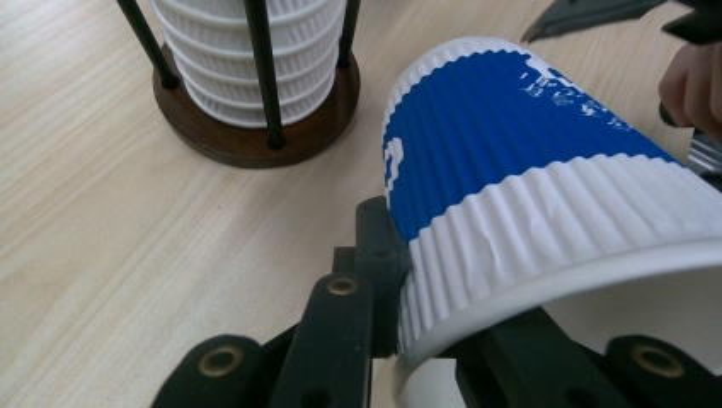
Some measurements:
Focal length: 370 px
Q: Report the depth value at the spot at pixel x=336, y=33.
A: about 16.5 cm
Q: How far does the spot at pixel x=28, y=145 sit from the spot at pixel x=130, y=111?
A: about 4.6 cm
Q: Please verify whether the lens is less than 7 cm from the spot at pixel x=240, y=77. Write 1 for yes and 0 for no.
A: 0
